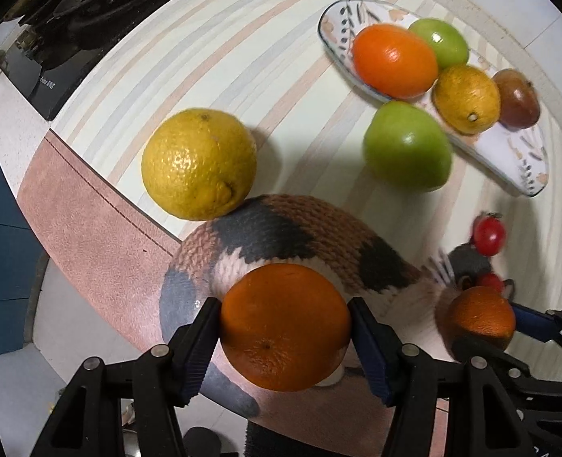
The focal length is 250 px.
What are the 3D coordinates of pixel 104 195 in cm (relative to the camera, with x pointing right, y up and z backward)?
(-13.5, 2.6, -15.6)

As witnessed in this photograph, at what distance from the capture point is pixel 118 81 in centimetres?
16.9

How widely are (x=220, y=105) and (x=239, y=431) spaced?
3.948 ft

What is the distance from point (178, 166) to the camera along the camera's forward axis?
9.9cm

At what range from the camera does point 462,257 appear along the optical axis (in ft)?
0.51

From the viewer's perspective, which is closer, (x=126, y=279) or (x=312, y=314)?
(x=312, y=314)

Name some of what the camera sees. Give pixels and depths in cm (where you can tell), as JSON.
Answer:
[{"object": "dark appliance", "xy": [44, 81]}, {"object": "lemon", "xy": [199, 162], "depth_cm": 10.1}, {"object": "green apple", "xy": [407, 146], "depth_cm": 11.6}, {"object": "pink band", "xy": [91, 224]}]

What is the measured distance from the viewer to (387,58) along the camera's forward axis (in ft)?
0.39

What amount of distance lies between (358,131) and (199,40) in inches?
6.67

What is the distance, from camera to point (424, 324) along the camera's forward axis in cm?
15.0

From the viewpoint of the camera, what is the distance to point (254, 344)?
91 millimetres

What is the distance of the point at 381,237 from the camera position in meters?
0.16

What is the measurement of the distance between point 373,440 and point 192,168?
0.755ft

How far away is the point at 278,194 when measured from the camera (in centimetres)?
15.8

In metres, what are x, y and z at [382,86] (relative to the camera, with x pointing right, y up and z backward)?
(0.068, 0.095, -0.138)

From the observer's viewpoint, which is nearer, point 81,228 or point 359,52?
point 359,52

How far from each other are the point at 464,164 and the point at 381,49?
0.12m

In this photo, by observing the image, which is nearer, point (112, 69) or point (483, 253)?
point (483, 253)
